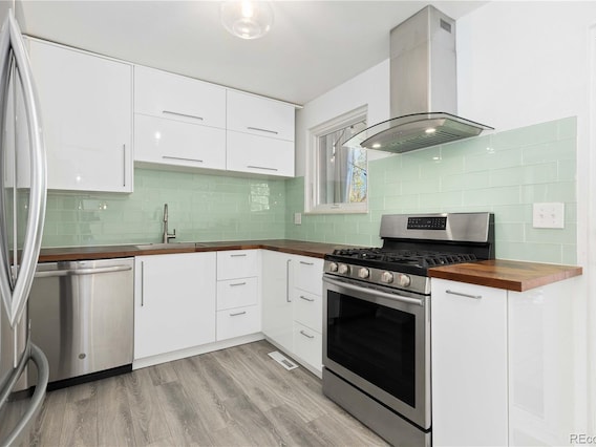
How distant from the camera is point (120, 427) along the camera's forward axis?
1.71 meters

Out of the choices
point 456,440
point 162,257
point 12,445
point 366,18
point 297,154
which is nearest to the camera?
point 12,445

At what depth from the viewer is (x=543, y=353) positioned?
4.34ft

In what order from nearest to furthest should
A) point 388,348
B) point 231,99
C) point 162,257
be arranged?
point 388,348, point 162,257, point 231,99

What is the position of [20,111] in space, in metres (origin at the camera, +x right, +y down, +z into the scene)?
(-0.77, -0.31, 0.89)

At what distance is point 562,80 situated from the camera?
151 centimetres

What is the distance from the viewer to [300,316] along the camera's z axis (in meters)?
2.36

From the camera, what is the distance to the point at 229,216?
11.0 ft

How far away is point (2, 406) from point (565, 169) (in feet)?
7.17

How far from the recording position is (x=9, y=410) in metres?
0.77

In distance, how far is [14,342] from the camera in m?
0.84

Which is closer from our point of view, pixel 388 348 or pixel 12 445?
pixel 12 445

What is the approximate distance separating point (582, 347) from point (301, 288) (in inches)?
61.7

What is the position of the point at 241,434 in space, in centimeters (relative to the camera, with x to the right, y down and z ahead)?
(-29, 110, 166)

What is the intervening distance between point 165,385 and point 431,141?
2.36m

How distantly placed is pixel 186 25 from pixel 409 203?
1.89m

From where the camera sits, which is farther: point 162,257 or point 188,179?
point 188,179

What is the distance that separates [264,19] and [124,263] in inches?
70.8

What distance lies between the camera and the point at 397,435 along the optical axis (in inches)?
60.4

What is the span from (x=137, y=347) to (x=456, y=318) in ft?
7.02

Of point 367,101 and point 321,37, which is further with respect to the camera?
point 367,101

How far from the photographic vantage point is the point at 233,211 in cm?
339

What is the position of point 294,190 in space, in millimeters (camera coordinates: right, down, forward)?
(-42, -368, 3561)
